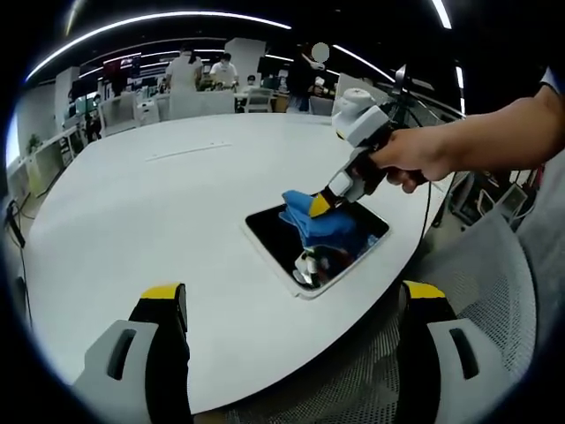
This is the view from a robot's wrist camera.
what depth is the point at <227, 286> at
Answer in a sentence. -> The depth at the point at <227, 286> is 0.206m.
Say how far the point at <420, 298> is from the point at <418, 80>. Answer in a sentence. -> The 3D distance between the point at <420, 298> and the point at <418, 80> comes to 5.249m.
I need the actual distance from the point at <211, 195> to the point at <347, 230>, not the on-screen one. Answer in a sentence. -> Taking depth into account, the point at <211, 195> and the point at <347, 230> are 0.261m apart.
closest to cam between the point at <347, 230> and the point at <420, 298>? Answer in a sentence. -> Comparing the point at <347, 230> with the point at <420, 298>, the nearer to the camera is the point at <420, 298>.
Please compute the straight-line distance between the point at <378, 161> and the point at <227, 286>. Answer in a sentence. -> As the crow flies, the point at <378, 161> to the point at <227, 286> is 0.240m.
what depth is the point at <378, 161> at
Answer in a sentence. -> The point at <378, 161> is at a depth of 0.207m.
